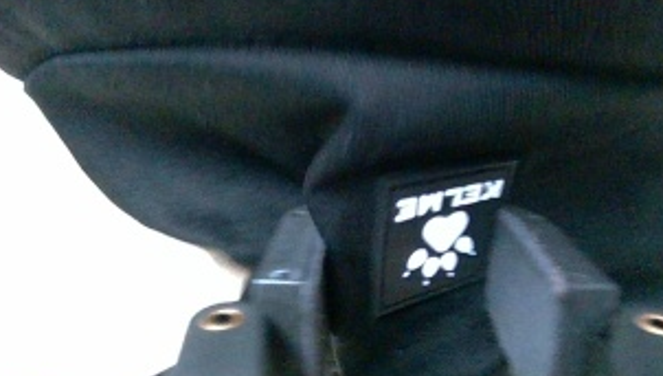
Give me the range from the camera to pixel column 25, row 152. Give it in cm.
25.7 centimeters
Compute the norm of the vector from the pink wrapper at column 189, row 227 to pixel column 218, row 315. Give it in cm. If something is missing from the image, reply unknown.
unknown
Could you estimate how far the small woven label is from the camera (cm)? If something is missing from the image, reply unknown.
8.5 centimeters
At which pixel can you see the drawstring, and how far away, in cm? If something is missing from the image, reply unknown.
unknown
